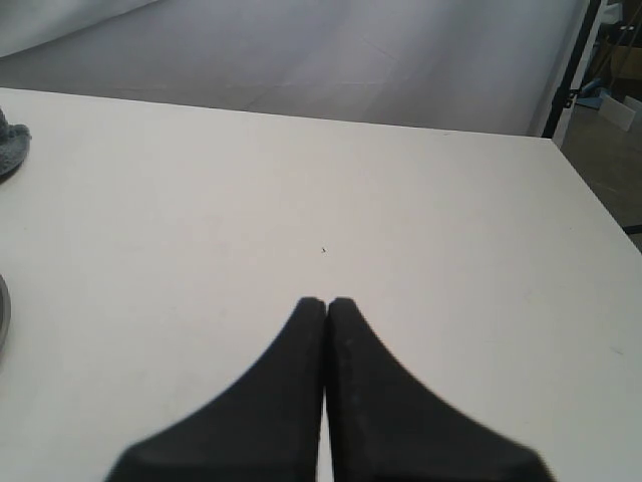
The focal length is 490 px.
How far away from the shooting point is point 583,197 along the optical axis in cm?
54.6

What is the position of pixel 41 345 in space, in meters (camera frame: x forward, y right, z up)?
(0.318, -0.177, -0.079)

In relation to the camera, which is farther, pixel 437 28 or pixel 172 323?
pixel 437 28

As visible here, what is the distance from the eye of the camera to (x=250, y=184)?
1.645ft

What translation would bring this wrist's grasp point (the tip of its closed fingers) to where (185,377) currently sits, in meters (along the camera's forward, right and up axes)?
(0.189, -0.085, -0.063)

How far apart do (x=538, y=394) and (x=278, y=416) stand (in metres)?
0.313

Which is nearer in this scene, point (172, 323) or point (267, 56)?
point (172, 323)

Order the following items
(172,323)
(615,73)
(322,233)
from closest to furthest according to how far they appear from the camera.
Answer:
(172,323), (322,233), (615,73)

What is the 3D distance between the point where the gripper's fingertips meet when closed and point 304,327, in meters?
0.025

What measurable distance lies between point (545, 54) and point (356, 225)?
21.06 inches

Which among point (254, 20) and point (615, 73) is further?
point (615, 73)

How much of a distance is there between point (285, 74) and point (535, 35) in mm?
396

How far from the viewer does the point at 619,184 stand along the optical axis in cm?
195.8

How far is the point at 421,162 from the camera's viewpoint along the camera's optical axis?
0.577 m

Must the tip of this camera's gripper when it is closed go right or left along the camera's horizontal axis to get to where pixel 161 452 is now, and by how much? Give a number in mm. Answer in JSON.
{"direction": "left", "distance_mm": 19}

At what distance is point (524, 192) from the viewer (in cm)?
54.3

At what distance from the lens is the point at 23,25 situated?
31.12 inches

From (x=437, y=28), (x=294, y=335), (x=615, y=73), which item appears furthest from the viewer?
(x=615, y=73)

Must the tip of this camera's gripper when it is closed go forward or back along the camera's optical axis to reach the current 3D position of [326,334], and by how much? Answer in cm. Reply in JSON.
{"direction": "back", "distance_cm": 2.1}

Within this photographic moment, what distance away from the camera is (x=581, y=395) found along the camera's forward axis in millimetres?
330

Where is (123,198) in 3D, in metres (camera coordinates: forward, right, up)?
(0.456, -0.180, 0.021)

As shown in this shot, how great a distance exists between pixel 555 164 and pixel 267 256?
0.392 metres

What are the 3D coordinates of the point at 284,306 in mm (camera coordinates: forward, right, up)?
(366, -26, -63)

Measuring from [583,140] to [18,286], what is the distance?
2.422m

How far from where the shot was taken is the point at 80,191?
1.503 feet

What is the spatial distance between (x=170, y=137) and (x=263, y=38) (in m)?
0.314

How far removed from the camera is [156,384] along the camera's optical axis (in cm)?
30.4
